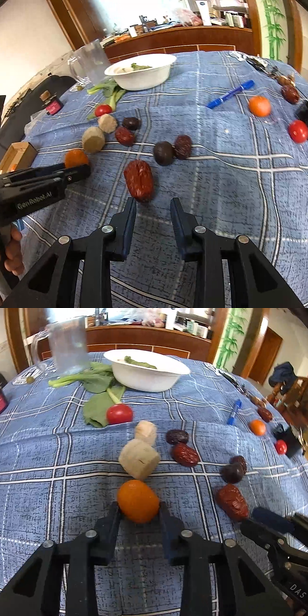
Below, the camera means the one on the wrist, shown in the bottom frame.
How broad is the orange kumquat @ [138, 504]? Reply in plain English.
The span of the orange kumquat @ [138, 504] from edge to edge is 3.5 cm.
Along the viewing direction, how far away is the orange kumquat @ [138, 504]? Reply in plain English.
Measured from the camera, the orange kumquat @ [138, 504] is 10.3 cm away.
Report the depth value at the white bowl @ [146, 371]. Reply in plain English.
The white bowl @ [146, 371] appears at a camera distance of 17.4 cm.
